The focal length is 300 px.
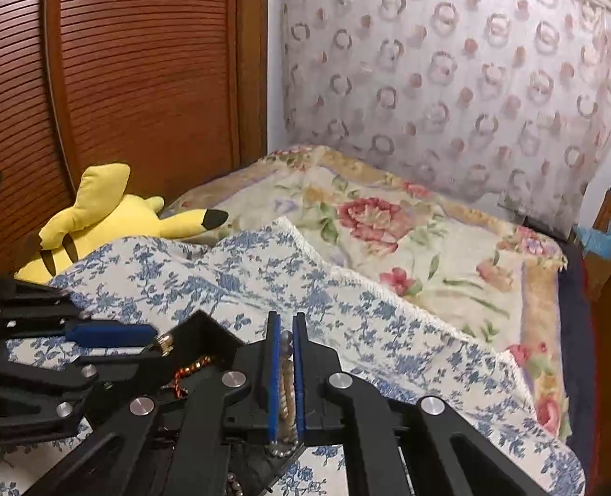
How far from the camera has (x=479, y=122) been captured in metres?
1.419

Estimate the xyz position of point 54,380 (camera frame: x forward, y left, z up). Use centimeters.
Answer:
(8.8, 11.5, -6.2)

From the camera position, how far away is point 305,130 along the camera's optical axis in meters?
2.057

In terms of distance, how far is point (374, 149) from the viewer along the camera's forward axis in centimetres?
187.4

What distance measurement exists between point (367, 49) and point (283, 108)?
80.0 cm

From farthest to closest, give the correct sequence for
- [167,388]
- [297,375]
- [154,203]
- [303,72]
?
[303,72] > [154,203] > [167,388] > [297,375]

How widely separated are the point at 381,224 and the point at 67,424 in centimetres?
95.4

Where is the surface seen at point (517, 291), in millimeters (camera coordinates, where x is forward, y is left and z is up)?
(717, -644, -127)

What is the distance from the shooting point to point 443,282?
750 mm

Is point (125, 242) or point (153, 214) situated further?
point (153, 214)

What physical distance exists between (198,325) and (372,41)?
190.1 cm

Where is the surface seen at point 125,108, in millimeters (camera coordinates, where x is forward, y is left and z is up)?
(687, 531, 420)

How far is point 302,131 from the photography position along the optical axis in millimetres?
2076

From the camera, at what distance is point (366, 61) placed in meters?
1.563

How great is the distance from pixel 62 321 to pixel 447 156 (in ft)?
6.365

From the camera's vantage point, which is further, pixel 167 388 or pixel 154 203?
pixel 154 203

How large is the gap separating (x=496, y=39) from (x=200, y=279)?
1882 mm

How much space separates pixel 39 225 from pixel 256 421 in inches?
36.03

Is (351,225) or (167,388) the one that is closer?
(167,388)

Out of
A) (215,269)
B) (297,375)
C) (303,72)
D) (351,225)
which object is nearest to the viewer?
(297,375)

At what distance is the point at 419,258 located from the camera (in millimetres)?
826

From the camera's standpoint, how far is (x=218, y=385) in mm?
73

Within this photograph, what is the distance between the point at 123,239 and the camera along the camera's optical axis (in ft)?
1.236
